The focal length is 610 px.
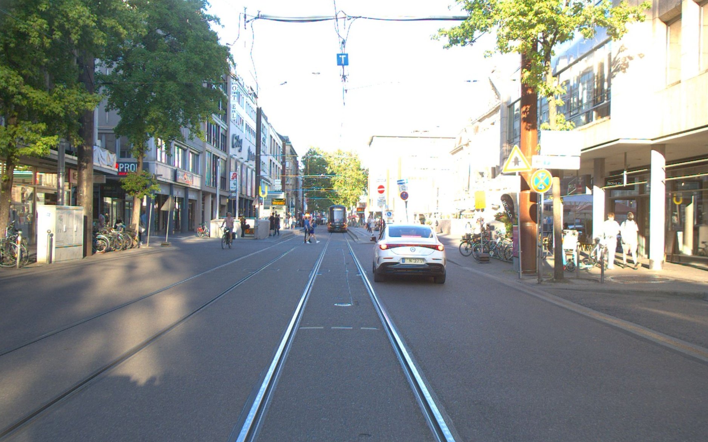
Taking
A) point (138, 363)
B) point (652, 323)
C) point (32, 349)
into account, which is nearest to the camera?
point (138, 363)

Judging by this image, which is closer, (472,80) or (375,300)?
(375,300)

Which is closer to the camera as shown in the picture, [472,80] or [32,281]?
[32,281]

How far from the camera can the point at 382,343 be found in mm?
7839

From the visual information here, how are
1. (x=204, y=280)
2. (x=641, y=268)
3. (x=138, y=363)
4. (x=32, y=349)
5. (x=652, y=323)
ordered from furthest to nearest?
(x=641, y=268) → (x=204, y=280) → (x=652, y=323) → (x=32, y=349) → (x=138, y=363)

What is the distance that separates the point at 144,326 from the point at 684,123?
15.4 m

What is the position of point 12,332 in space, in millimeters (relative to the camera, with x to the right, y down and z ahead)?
(-4572, 1425, 8219)

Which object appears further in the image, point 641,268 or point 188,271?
point 641,268

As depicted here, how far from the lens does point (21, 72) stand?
16.6 m

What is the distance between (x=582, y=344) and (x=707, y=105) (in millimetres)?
11218

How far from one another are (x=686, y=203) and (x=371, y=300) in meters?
21.9

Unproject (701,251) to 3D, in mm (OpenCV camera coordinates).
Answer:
(13579, 1121, 23857)

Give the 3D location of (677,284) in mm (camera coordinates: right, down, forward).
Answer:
(7731, 1454, 14575)

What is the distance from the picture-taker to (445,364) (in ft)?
21.9

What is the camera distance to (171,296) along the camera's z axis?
1237cm

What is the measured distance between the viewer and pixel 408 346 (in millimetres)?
7641

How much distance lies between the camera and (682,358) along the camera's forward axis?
288 inches

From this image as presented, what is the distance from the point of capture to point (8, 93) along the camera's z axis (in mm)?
15100

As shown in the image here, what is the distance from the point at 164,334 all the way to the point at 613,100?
640 inches

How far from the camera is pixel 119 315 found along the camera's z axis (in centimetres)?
1000

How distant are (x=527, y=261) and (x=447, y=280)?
4850 millimetres

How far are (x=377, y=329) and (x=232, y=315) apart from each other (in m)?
2.50

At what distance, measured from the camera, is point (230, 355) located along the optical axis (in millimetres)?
7021
